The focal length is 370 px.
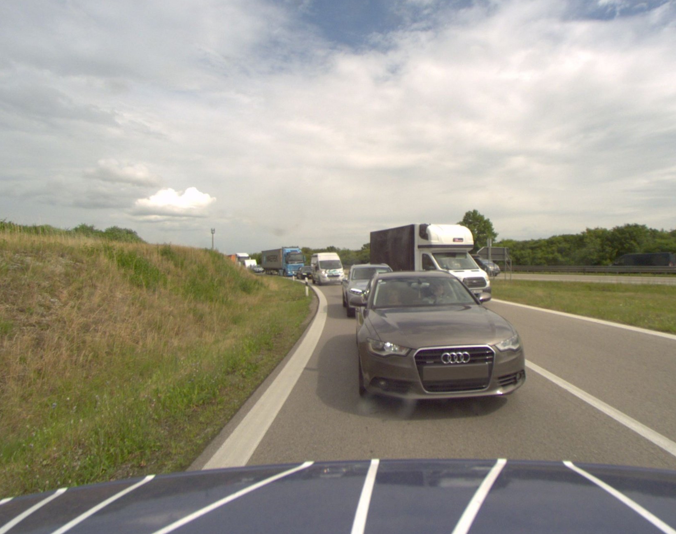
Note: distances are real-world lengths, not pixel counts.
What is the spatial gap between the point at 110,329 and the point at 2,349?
2.63 metres

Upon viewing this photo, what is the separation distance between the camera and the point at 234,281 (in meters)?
22.3

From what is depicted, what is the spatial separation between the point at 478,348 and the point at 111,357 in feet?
24.4

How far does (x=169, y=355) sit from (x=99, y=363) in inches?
64.6

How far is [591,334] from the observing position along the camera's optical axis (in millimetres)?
7778

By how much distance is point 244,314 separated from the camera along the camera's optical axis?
14921mm

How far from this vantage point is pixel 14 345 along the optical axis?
6974 millimetres

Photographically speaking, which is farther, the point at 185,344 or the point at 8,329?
the point at 185,344

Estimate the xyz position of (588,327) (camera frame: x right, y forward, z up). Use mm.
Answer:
(6200, 8599, -1483)

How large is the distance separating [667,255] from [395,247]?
3766 centimetres

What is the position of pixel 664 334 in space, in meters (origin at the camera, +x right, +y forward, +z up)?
(6.89, 7.16, -1.41)

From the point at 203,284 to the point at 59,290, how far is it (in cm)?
893

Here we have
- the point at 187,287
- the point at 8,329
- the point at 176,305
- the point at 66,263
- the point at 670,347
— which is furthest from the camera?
the point at 187,287

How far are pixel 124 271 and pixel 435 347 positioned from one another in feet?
41.6

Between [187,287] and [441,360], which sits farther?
[187,287]

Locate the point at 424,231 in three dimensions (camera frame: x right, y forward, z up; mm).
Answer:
(3461, 14334, 1376)

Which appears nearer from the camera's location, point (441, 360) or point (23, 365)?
point (441, 360)

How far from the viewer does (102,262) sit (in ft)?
41.8

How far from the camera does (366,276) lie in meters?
14.4

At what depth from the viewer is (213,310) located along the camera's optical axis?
1413 cm

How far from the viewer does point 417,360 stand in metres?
3.56

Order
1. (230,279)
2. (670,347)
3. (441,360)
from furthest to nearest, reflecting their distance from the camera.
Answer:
(230,279), (670,347), (441,360)

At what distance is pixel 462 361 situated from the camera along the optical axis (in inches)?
137
